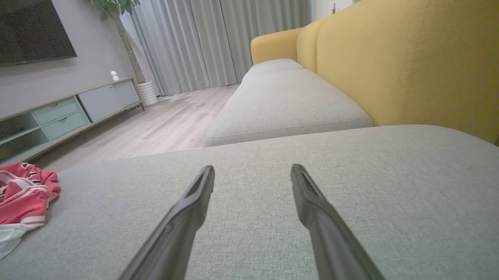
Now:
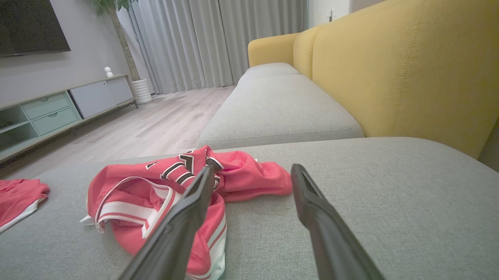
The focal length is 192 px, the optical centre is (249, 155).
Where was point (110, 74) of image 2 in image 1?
[116, 78]
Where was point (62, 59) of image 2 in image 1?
[69, 65]
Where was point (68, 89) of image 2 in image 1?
[76, 94]
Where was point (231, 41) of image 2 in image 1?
[233, 40]
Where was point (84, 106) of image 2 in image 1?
[91, 110]
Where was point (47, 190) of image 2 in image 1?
[58, 189]
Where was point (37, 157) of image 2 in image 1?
[49, 162]
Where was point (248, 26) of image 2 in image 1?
[250, 24]
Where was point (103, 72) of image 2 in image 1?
[109, 77]
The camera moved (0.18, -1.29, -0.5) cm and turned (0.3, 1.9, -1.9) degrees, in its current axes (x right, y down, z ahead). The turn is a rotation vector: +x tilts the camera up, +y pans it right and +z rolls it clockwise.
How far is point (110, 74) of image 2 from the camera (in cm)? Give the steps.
Match in image 1: (116, 78)
Lens distortion: small
Corrected for the turn = (116, 78) rotated by (-0.3, -1.9, 1.9) degrees = (109, 73)
Parallax in x = 109 - 110 = -1 px, too small to triangulate
Depth by eye: about 262.4 cm
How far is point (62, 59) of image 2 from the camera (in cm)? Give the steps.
Match in image 1: (69, 65)
Lens distortion: too large to triangulate
Depth by eye: about 212.9 cm
